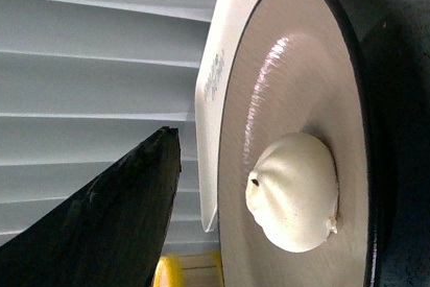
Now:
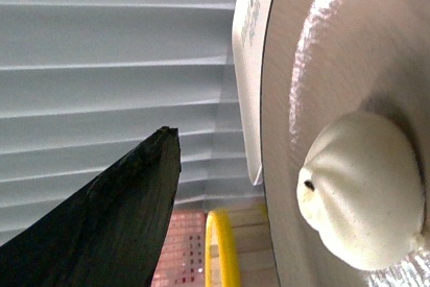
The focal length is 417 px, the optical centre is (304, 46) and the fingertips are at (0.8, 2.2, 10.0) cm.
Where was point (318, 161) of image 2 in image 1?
[263, 165]
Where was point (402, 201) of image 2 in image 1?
[321, 191]
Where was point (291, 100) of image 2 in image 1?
[246, 135]
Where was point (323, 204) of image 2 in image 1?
[265, 195]
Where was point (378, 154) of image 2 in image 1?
[306, 158]
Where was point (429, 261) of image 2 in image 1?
[339, 237]
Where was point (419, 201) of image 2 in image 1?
[334, 194]
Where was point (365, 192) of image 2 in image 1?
[295, 183]
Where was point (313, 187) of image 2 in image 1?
[258, 183]
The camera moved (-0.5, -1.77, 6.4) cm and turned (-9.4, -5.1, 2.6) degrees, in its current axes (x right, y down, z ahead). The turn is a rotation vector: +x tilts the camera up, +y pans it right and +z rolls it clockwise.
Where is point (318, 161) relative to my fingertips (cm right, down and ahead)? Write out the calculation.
Same point in image 1: (263, 165)
Lens distortion: small
Without the rotation = (263, 165) rotated by (9.4, 5.1, -2.6) degrees = (305, 94)
Disparity in y = 94 − 161 = -67 px
Pixels from centre = 94 − 46 = 48 px
Depth = (focal length × move down − pixels from centre × move ahead) / disparity = (417 × (-1.77) − 48 × 6.4) / (-67) = (-738.09 − 307.2) / (-67) = -1045.29 / (-67) = 15.6 cm
Right of the camera = (x − centre x) × depth / focal length = (318 − 304) × 15.6 / 417 = 0.5 cm
Down from the camera = (y − centre y) × depth / focal length = (161 − 46) × 15.6 / 417 = 4.3 cm
From the fingertips = (right, down, depth) − fingertips = (0.5, 4.3, 15.6) − (0.8, 2.2, 10.0) = (-0.3, 2.1, 5.6) cm
Is that point where the fingertips would close? no
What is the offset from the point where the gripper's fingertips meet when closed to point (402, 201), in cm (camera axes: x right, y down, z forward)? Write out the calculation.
Same point in image 1: (321, 191)
Lens distortion: small
Without the rotation = (321, 191) rotated by (9.4, 5.1, -2.6) degrees = (362, 117)
Disparity in y = 117 − 201 = -84 px
Pixels from centre = 117 − 46 = 71 px
Depth = (focal length × move down − pixels from centre × move ahead) / disparity = (417 × (-1.77) − 71 × 6.4) / (-84) = (-738.09 − 454.4) / (-84) = -1192.49 / (-84) = 14.2 cm
Right of the camera = (x − centre x) × depth / focal length = (402 − 304) × 14.2 / 417 = 3.3 cm
Down from the camera = (y − centre y) × depth / focal length = (201 − 46) × 14.2 / 417 = 5.3 cm
From the fingertips = (right, down, depth) − fingertips = (3.3, 5.3, 14.2) − (0.8, 2.2, 10.0) = (2.5, 3.1, 4.2) cm
Is that point where the fingertips would close? no
